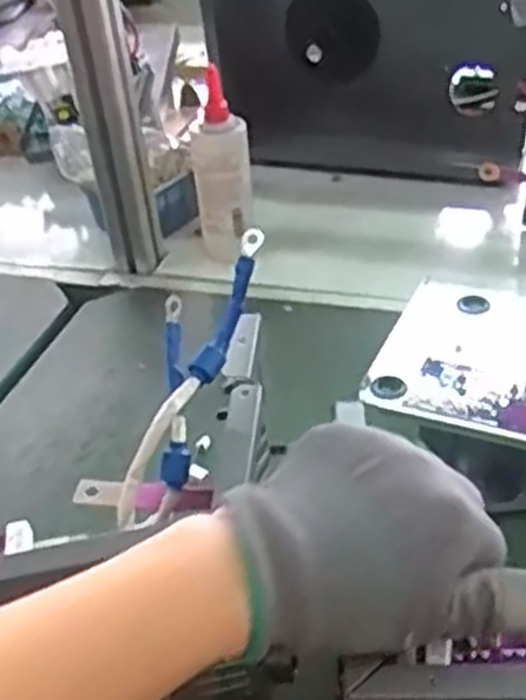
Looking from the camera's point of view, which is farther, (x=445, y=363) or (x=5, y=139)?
(x=5, y=139)

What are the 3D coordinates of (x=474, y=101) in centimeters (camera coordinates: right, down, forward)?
(24.4, -28.3, 103.6)

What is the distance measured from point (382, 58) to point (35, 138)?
0.404 m

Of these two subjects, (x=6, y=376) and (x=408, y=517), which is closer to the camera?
(x=408, y=517)

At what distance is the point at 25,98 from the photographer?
115.8 cm

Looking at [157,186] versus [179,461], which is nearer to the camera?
[179,461]

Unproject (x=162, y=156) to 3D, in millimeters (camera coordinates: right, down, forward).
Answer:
(-102, -198, 959)

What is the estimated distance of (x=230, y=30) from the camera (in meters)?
1.015

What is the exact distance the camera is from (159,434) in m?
0.438

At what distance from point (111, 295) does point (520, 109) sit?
1.688 feet

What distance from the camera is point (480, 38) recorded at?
1.013 m

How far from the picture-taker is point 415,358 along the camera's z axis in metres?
0.611

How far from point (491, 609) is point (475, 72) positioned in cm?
83.2

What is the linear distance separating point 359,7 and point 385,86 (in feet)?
0.288

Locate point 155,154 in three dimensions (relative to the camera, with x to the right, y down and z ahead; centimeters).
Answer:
(-11.0, -20.0, 96.1)

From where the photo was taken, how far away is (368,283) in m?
0.897

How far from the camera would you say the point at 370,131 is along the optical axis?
107.1cm

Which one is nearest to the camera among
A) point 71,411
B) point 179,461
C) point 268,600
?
point 268,600

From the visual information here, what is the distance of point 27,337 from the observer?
80.8cm

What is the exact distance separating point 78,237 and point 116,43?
1.047ft

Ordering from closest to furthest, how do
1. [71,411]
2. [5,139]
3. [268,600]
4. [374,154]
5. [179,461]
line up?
1. [268,600]
2. [179,461]
3. [71,411]
4. [374,154]
5. [5,139]

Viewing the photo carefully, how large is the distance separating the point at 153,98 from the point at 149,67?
3.9cm

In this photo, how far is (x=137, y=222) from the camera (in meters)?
0.887
